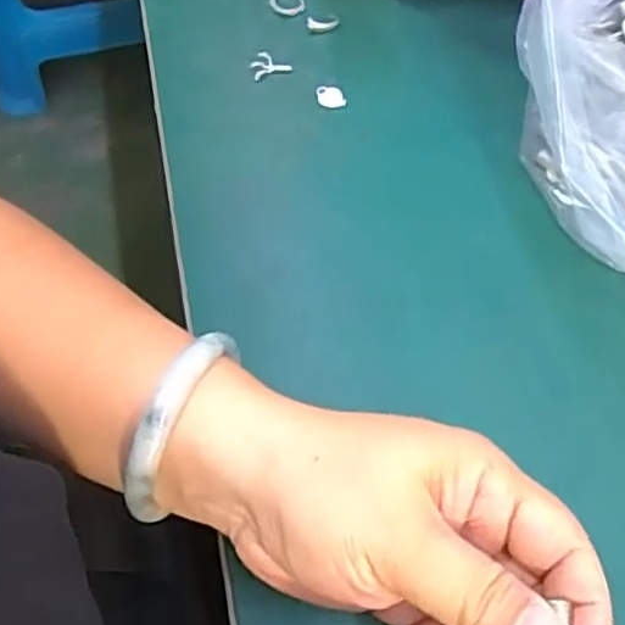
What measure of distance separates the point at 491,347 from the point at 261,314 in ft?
0.354

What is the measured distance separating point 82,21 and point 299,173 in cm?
95.6

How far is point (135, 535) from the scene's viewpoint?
1.045ft

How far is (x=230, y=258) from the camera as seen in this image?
0.358m

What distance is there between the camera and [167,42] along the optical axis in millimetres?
406

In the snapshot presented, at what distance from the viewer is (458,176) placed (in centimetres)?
37.8

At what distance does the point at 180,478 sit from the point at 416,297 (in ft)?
0.503

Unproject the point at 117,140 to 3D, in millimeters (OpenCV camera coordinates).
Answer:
(-350, -316, 1315)

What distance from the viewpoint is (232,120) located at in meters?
0.393

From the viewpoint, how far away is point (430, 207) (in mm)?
371

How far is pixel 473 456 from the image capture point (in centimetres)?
23.2

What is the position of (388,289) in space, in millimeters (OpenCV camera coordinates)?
(37, -13, 355)

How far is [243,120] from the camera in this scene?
0.394 m

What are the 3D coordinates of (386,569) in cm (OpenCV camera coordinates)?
(2.1, 7.0, 21.3)

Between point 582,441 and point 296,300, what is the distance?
0.142 m

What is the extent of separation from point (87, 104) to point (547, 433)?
1.161 m

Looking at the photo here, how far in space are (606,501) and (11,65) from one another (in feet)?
4.055

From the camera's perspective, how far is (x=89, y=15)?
3.810 ft
